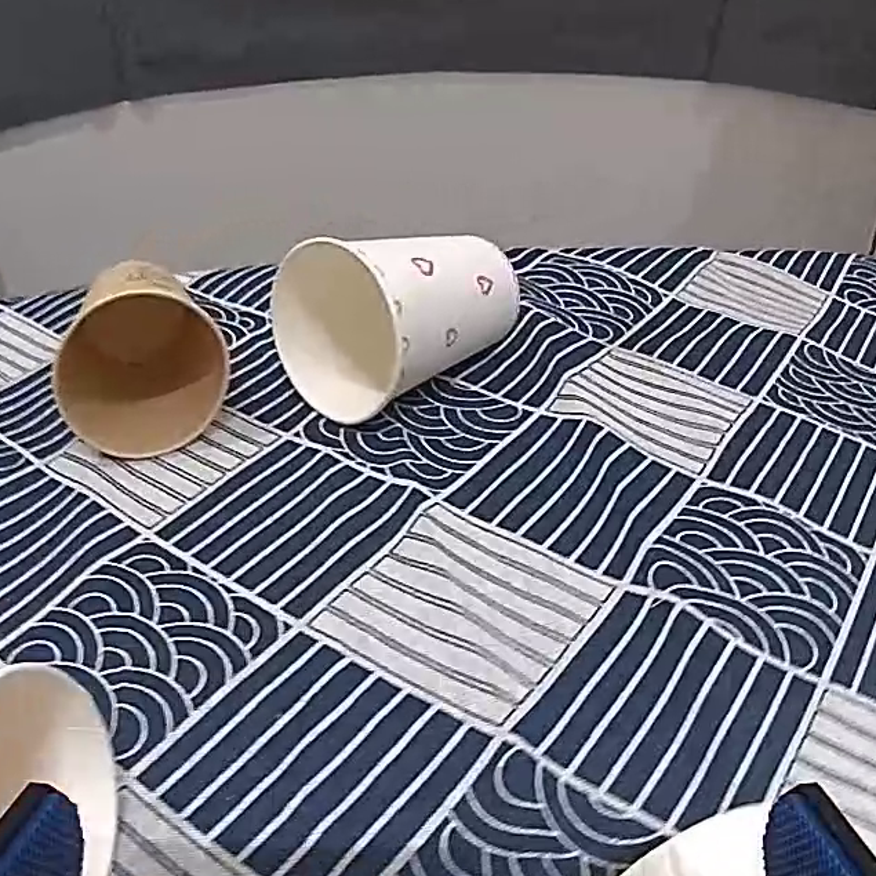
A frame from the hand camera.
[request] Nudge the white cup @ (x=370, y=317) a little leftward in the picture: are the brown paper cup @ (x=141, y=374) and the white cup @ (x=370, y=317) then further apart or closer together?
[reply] closer together
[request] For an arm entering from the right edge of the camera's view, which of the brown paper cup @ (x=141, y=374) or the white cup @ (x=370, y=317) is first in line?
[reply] the white cup
